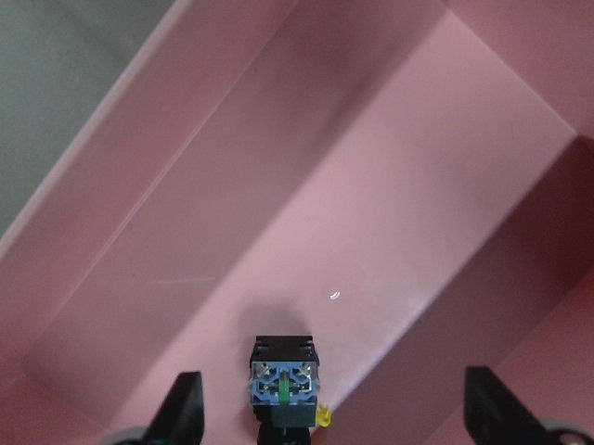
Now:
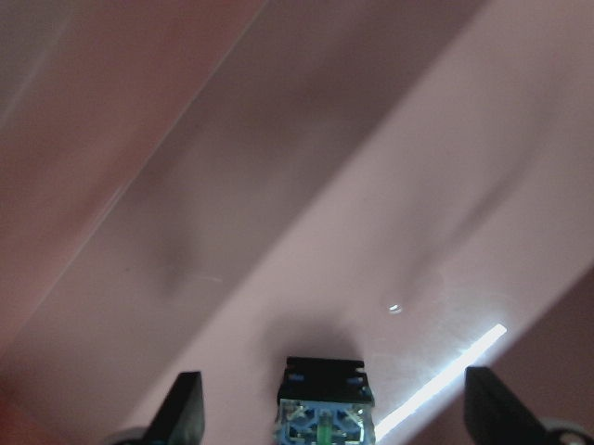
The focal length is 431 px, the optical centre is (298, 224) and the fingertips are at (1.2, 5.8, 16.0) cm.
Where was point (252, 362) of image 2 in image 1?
[230, 339]
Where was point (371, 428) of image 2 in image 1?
[317, 380]
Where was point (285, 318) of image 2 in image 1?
[254, 305]
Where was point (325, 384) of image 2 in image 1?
[284, 351]
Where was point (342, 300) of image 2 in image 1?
[295, 291]
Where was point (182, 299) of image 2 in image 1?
[176, 296]
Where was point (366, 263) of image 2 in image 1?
[311, 264]
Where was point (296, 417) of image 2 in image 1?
[263, 375]
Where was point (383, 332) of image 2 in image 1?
[326, 314]
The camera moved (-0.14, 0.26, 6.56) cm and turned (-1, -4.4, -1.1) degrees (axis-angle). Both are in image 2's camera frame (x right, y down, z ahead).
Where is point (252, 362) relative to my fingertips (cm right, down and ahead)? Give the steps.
Same point in image 1: (230, 339)
Lens distortion: small
Corrected for the turn = (230, 339) rotated by (1, 4.4, 1.1) degrees = (262, 329)
Parallax in y = 329 − 362 = -33 px
Pixels from centre = 329 − 224 = 105 px
Depth = (focal length × move down − pixels from centre × move ahead) ÷ parallax = (431 × 0.26 − 105 × 6.56) ÷ (-33) = (112.06 − 688.8) ÷ (-33) = -576.74 ÷ (-33) = 17.5 cm
Right of the camera = (x − centre x) × depth ÷ focal length = (252 − 298) × 17.5 ÷ 431 = -1.9 cm
Down from the camera = (y − centre y) × depth ÷ focal length = (362 − 224) × 17.5 ÷ 431 = 5.6 cm
From the fingertips = (right, down, depth) − fingertips = (-1.9, 5.6, 17.5) − (1.2, 5.8, 16.0) = (-3.1, -0.2, 1.5) cm
Is that point where the fingertips would close? maybe
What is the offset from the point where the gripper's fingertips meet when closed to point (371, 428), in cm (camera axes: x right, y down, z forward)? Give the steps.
Same point in image 1: (317, 380)
Lens distortion: small
Corrected for the turn = (317, 380) rotated by (1, 4.4, 1.1) degrees = (347, 373)
Parallax in y = 373 − 428 = -55 px
Pixels from centre = 373 − 224 = 149 px
Depth = (focal length × move down − pixels from centre × move ahead) ÷ parallax = (431 × 0.26 − 149 × 6.56) ÷ (-55) = (112.06 − 977.44) ÷ (-55) = -865.38 ÷ (-55) = 15.7 cm
Right of the camera = (x − centre x) × depth ÷ focal length = (371 − 298) × 15.7 ÷ 431 = 2.7 cm
Down from the camera = (y − centre y) × depth ÷ focal length = (428 − 224) × 15.7 ÷ 431 = 7.4 cm
From the fingertips = (right, down, depth) − fingertips = (2.7, 7.4, 15.7) − (1.2, 5.8, 16.0) = (1.5, 1.6, -0.3) cm
Is that point where the fingertips would close? maybe
